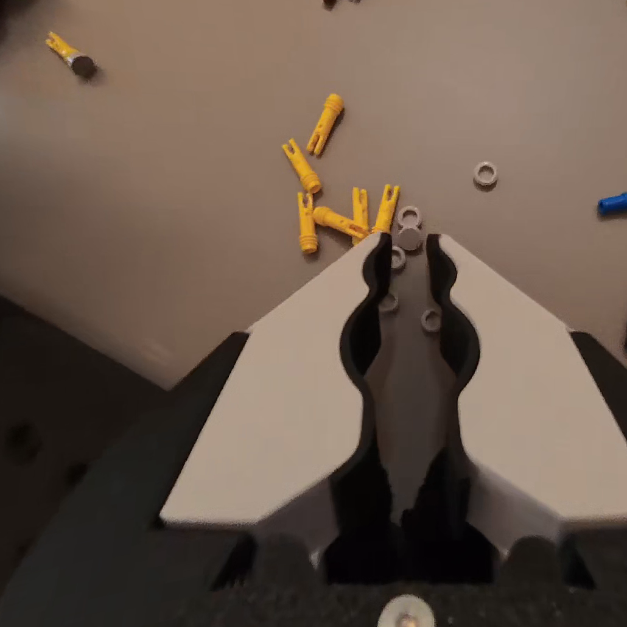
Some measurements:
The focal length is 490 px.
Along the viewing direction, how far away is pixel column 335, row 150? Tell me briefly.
Roughly 16.8 cm from the viewpoint.

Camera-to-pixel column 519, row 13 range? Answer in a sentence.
The depth is 15.3 cm.

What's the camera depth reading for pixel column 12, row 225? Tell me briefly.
About 20.1 cm.

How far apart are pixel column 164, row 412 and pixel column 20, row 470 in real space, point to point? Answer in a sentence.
It's about 10.1 cm.

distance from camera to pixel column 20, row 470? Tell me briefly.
Somewhere near 16.4 cm.

